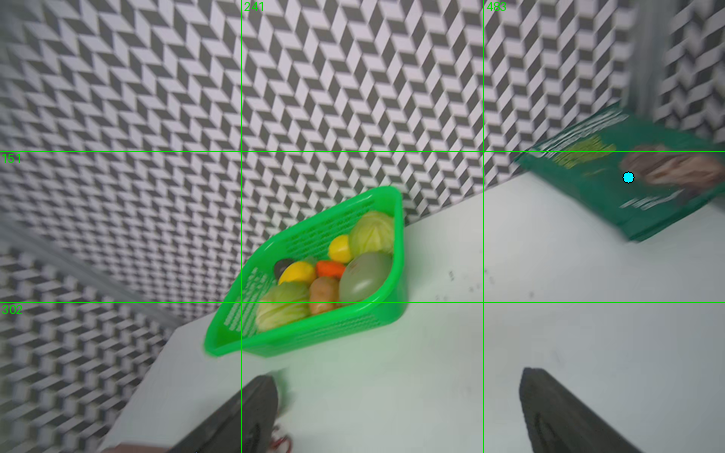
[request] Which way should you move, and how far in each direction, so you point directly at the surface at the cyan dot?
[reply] Move 32.0cm right and 0.4cm up to align with the surface at the cyan dot.
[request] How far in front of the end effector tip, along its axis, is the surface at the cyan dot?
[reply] About 26.3cm.
